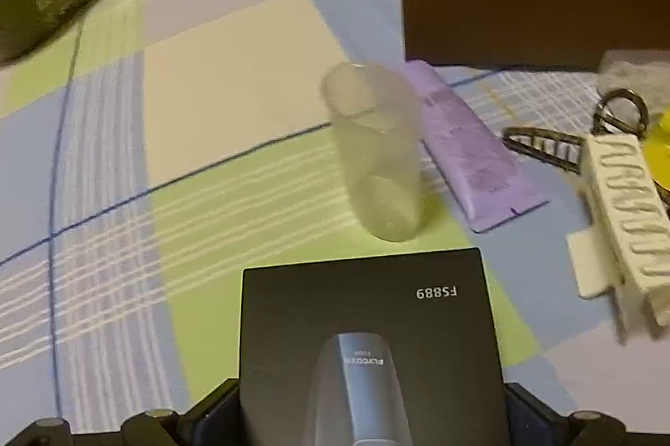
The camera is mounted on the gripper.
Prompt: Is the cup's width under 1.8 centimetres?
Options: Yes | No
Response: No

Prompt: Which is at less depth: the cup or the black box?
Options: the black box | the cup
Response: the black box

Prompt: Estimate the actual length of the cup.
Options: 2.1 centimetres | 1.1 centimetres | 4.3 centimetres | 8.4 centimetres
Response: 8.4 centimetres

